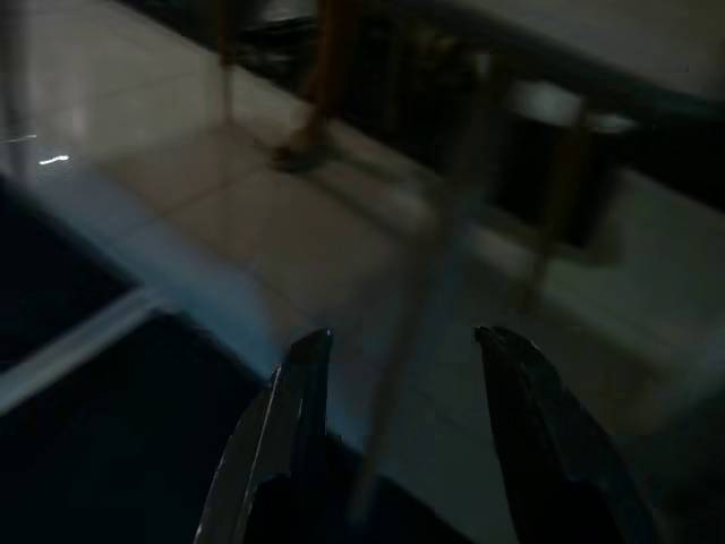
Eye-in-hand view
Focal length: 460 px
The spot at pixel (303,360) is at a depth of 8.6 cm.
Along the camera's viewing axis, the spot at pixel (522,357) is 9.0 cm out.
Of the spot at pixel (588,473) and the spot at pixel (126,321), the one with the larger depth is the spot at pixel (126,321).
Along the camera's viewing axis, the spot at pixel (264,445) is 7.0 cm out.
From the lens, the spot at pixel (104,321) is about 50.9 cm away.
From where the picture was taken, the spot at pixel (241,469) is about 6.9 cm away.
